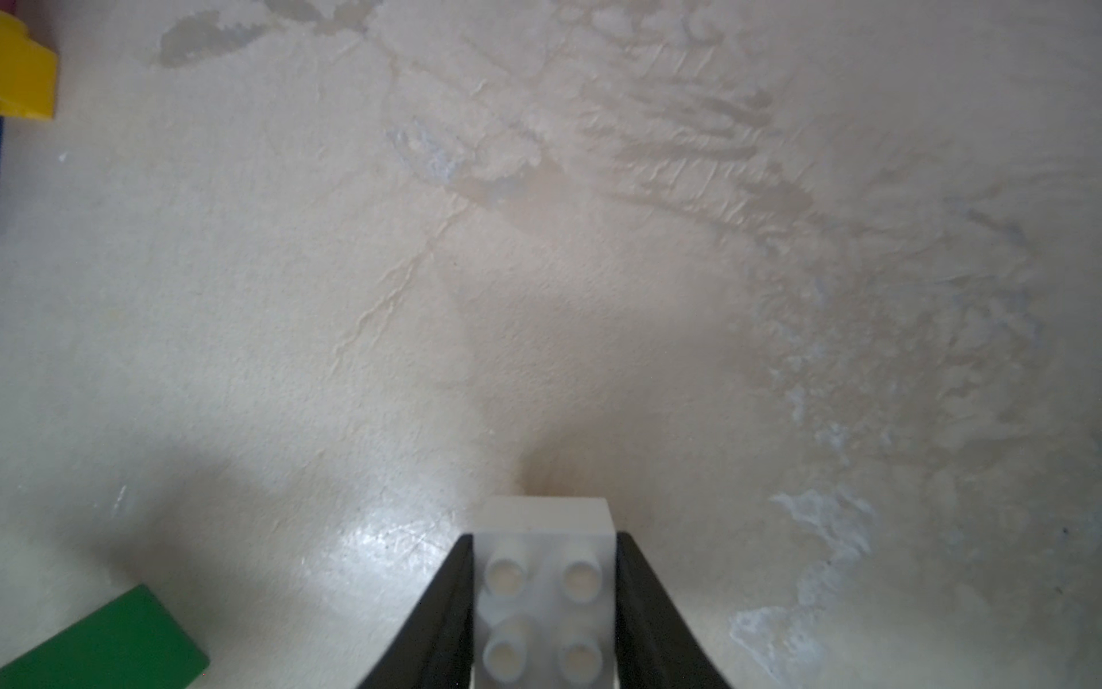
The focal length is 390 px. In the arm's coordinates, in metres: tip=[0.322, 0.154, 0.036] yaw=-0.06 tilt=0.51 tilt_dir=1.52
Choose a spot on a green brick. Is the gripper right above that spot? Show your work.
Green brick: pixel (128, 647)
Going straight down, the gripper lands at: (547, 562)
Gap right in the image ≈ -0.117 m
Gap up in the image ≈ -0.030 m
Image right, in the arm's axes = (cos(yaw), sin(yaw)) = (cos(-0.06), sin(-0.06)) = (0.998, -0.060)
Image up, in the arm's axes = (-sin(yaw), cos(yaw)) = (0.060, 0.998)
Move = gap right · image right + gap up · image up = -0.117 · (0.998, -0.060) + (-0.030) · (0.060, 0.998) = (-0.119, -0.023) m
Goal = tip + move = (0.322, 0.154) + (-0.119, -0.023) = (0.203, 0.131) m
Distance to move = √((-0.119)² + (-0.023)²) = 0.121 m
Lined up (within 0.02 m)? 0.121 ≥ 0.02, so no
